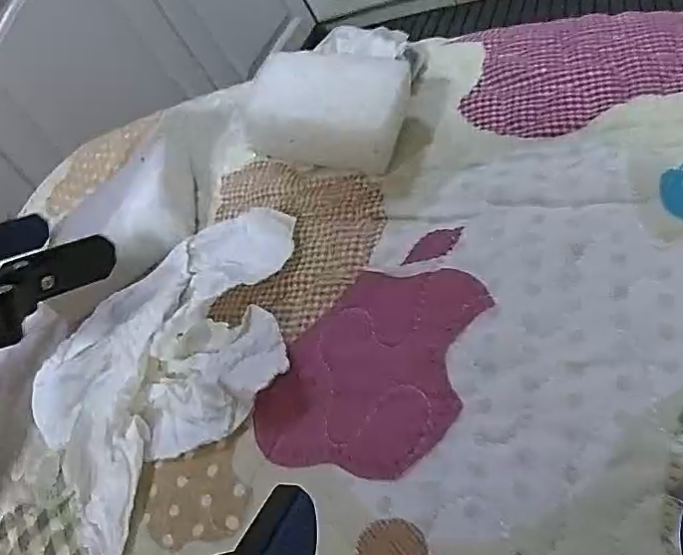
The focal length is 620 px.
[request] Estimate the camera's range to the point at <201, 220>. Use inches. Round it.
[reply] About 12 in.
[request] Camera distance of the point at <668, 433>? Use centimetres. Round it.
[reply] It's 13 cm away.
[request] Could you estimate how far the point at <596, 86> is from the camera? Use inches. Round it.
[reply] The depth is 9 in.
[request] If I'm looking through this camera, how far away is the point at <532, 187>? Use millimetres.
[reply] Roughly 204 mm.
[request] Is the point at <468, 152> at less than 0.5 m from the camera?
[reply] yes
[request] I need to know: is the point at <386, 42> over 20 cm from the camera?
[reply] yes
